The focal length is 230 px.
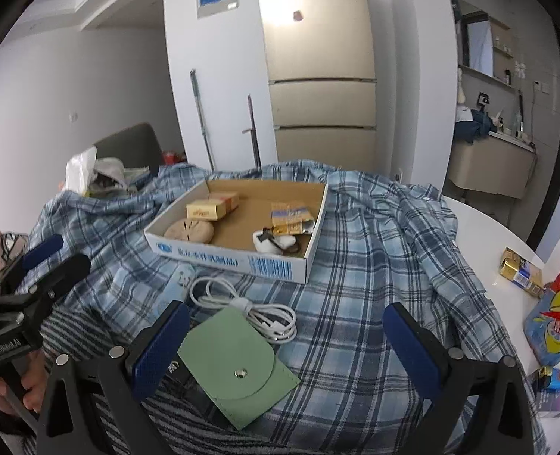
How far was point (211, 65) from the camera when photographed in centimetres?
136.7

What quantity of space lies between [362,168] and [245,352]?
116.4cm

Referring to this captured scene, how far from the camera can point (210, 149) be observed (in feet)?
5.902

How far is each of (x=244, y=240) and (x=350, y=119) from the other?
38.18 inches

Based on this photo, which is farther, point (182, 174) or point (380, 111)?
point (380, 111)

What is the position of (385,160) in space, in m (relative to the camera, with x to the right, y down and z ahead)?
(0.808, -0.521, 1.580)

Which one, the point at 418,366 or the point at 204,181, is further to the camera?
the point at 204,181

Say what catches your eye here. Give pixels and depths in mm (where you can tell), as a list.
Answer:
- green pouch (240, 365): 165 mm
- box (232, 256): 259 mm
- coiled cable (255, 312)

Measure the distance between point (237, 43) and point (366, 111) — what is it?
109.7 cm

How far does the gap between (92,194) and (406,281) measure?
685 millimetres

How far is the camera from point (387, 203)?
356 millimetres

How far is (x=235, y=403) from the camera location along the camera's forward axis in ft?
0.459

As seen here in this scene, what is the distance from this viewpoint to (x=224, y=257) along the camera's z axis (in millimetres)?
265

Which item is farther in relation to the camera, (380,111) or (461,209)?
(380,111)

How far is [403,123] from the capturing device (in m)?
1.215

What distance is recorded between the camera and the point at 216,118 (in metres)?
1.631

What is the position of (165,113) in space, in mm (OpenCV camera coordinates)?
(-1727, -1739, 2847)

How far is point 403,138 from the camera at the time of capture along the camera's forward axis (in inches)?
49.62
